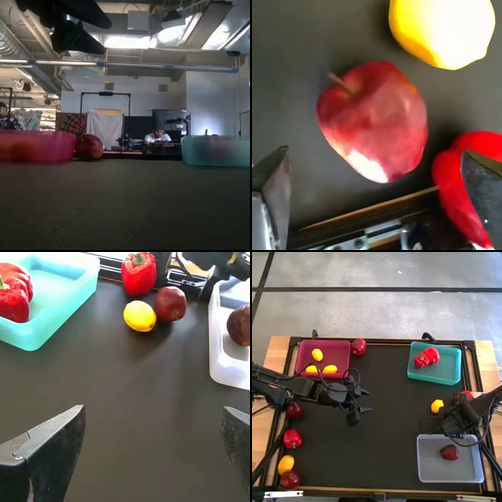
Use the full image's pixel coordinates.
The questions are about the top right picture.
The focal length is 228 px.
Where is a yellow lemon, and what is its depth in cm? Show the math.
Pixel: (443, 31)
Opposite edges: (392, 35), (491, 35)
Size in the image = 491 - 392 = 99 px
Actual size ≈ 5.8 cm
Distance from the camera = focal length × actual size / size in the image = 228 × 5.8 / 99 = 13.4 cm
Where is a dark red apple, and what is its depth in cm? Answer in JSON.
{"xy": [373, 119], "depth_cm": 12.3}
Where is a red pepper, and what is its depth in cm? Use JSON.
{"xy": [451, 178], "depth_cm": 17.2}
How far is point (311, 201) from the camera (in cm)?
19.0
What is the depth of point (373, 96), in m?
0.124
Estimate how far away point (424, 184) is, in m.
0.213
